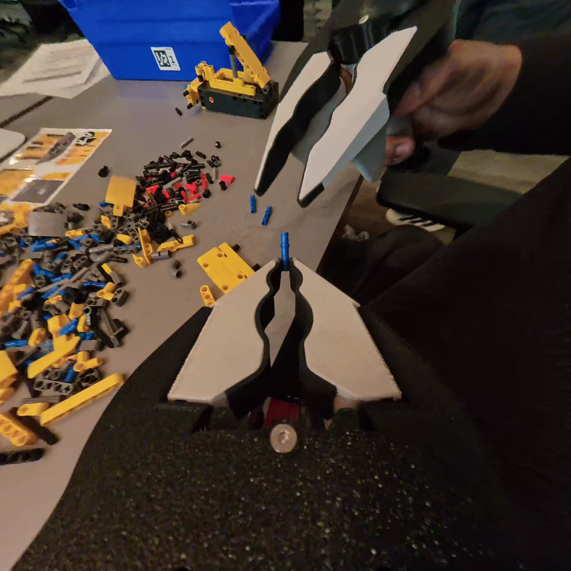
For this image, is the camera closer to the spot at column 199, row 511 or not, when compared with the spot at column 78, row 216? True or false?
True
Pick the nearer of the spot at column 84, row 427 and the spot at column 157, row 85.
The spot at column 84, row 427
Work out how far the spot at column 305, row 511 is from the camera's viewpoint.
Around 0.042 m
